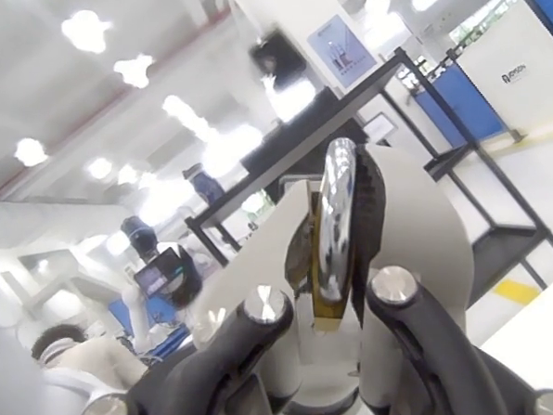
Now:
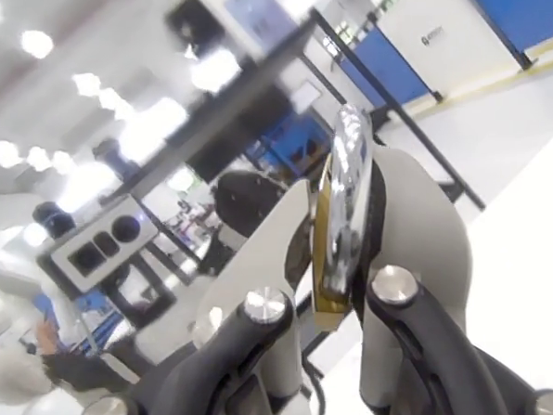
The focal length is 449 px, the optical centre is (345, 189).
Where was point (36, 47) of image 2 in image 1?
[132, 74]
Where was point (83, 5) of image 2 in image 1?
[180, 36]
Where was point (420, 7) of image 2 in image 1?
[503, 45]
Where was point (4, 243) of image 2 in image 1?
[88, 250]
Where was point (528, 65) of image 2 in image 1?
out of view
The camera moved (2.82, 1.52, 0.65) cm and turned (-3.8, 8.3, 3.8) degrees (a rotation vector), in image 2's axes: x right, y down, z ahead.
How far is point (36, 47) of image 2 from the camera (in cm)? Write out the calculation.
Match in image 1: (132, 74)
Lens distortion: too large to triangulate
Depth: about 449.1 cm
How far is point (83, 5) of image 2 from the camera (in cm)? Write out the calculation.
Match in image 1: (180, 36)
Lens distortion: too large to triangulate
Depth: about 453.4 cm
